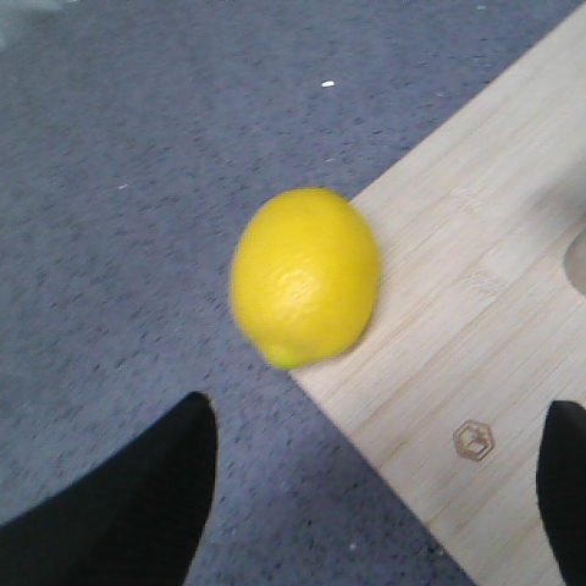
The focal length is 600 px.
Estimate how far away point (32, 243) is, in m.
0.373
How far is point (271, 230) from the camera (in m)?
0.253
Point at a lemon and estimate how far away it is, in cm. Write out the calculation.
Location: (305, 263)
Edge pixels: (279, 194), (328, 357)
Apparent size = sqrt((328 - 279)^2 + (357 - 194)^2) = 170 px
Actual size: about 7.4 cm
Depth = focal length * actual size / apparent size = 600 * 7.4 / 170 = 26.1 cm
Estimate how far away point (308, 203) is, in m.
0.261
